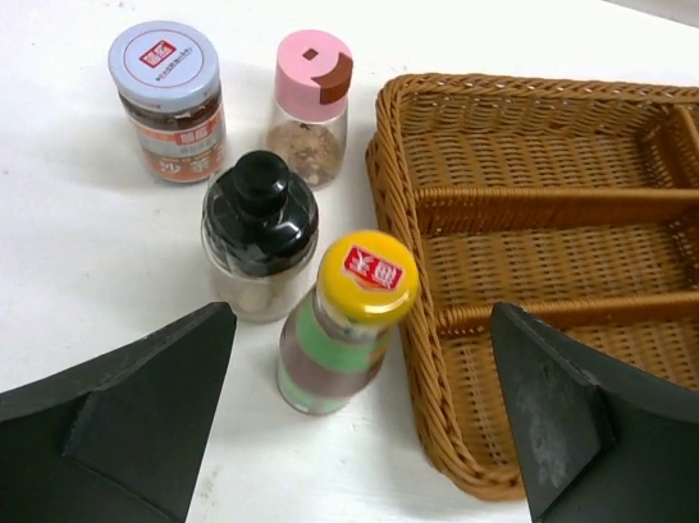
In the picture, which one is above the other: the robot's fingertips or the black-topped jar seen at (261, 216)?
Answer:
In the picture, the black-topped jar seen at (261, 216) is above the robot's fingertips.
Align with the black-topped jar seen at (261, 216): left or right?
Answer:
From the hand's current position, the black-topped jar seen at (261, 216) is to the left.
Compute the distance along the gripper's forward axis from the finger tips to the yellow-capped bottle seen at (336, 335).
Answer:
The fingertips would draw even with the yellow-capped bottle seen at (336, 335) after a forward move of 1.0 centimeters.
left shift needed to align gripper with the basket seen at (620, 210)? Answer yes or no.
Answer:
No.
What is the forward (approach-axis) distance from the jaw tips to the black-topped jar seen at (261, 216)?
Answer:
The forward distance from the fingertips along the gripper's axis to the black-topped jar seen at (261, 216) is 8.6 centimeters.
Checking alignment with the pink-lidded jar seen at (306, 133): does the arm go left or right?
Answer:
For alignment with the pink-lidded jar seen at (306, 133), the direction of travel is left.
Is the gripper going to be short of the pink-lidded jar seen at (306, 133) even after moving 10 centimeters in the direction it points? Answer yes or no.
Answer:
Yes.
